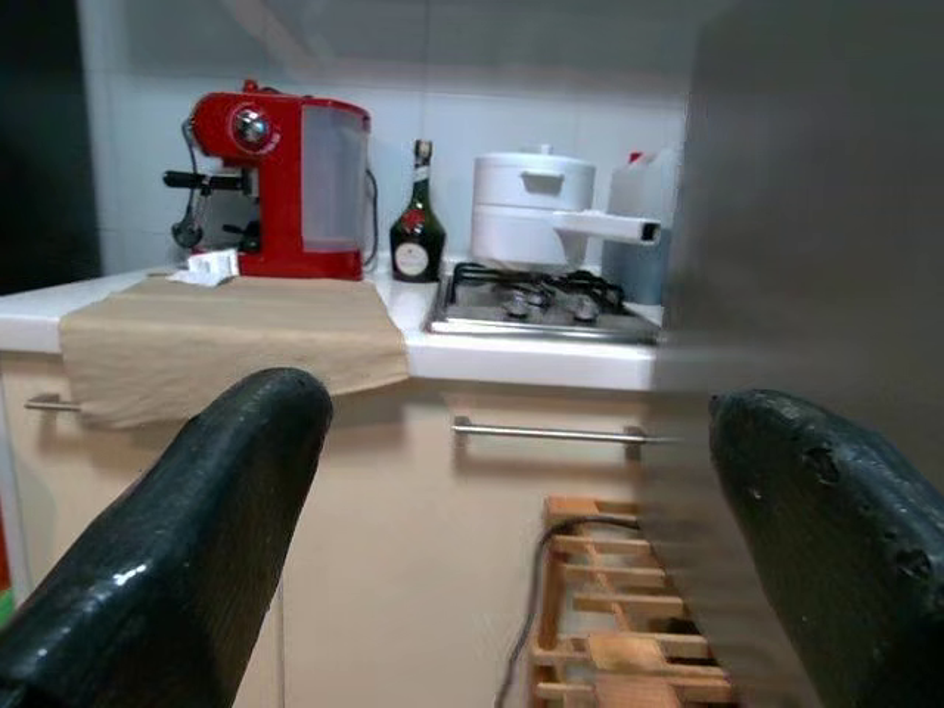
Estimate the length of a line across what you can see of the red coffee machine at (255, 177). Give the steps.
True span ≈ 30.8 cm
Endpoints: (166, 173), (366, 184)
Span in pixels = √((366 - 166)² + (184 - 173)²) = 200 px
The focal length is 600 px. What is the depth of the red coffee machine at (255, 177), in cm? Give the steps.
Distance = focal length · true span / span in pixels = 600 · 30.8 / 200 = 92.4 cm
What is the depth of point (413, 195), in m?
1.011
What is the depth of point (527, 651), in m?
0.673
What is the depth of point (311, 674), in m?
0.682
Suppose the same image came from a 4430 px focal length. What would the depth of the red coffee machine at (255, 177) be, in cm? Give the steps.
Distance = focal length · true span / span in pixels = 4430 · 30.8 / 200 = 682.2 cm
